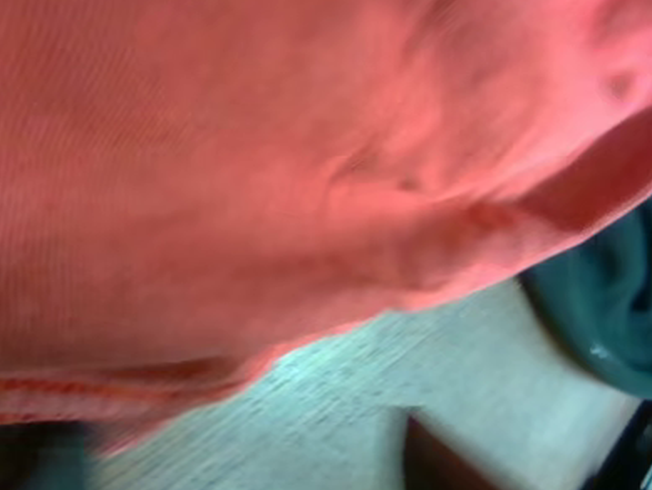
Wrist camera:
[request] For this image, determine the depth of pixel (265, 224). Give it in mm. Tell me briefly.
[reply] Maybe 94 mm.
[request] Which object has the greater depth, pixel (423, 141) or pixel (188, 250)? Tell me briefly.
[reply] Pixel (423, 141), I'd say.
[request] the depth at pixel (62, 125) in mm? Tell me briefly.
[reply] The camera is 61 mm from pixel (62, 125).
